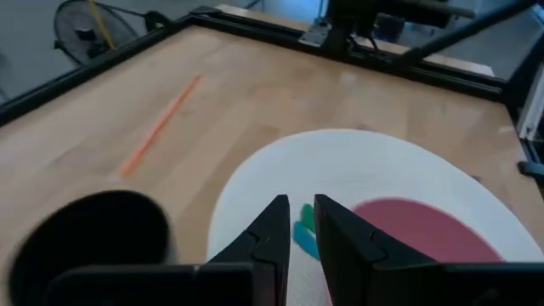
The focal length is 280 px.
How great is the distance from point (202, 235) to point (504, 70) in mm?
731

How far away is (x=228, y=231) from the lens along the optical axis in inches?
11.62

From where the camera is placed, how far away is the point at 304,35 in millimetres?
639

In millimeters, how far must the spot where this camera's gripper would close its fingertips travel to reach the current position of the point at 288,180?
246

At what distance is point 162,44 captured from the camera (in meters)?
0.605

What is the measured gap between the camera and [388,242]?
0.220 feet

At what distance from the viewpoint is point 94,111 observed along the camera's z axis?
16.74 inches

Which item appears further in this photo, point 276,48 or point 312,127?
point 276,48

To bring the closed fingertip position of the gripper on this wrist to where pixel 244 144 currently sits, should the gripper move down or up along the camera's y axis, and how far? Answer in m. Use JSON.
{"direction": "up", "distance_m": 0.037}

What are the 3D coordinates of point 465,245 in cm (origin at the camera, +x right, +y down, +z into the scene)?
(16.4, 7.6, 23.4)

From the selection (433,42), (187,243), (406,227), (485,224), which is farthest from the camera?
(433,42)

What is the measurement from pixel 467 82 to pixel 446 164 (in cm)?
27.1

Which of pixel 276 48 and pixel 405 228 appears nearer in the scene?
pixel 405 228

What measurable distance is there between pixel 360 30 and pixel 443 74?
0.206m

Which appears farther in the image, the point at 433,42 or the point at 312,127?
the point at 433,42

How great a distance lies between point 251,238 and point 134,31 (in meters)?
1.857

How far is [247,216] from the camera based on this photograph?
1.022ft

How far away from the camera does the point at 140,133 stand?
0.397 meters

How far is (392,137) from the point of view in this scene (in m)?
0.437

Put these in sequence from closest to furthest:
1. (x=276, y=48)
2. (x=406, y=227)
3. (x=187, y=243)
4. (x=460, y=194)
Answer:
(x=406, y=227)
(x=187, y=243)
(x=460, y=194)
(x=276, y=48)

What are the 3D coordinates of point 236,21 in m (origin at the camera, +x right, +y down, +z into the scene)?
(-0.096, -0.342, 0.698)

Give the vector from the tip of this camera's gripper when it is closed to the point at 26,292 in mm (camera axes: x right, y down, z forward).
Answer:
(-136, 51, 30)

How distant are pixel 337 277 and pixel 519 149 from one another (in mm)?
534

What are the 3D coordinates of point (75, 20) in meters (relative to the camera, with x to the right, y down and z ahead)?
(-1.145, -0.778, 1.568)

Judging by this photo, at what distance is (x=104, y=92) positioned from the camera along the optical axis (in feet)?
1.522

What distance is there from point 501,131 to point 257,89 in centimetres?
43.7

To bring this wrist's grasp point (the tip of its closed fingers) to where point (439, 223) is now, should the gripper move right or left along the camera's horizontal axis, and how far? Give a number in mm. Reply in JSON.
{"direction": "right", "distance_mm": 139}
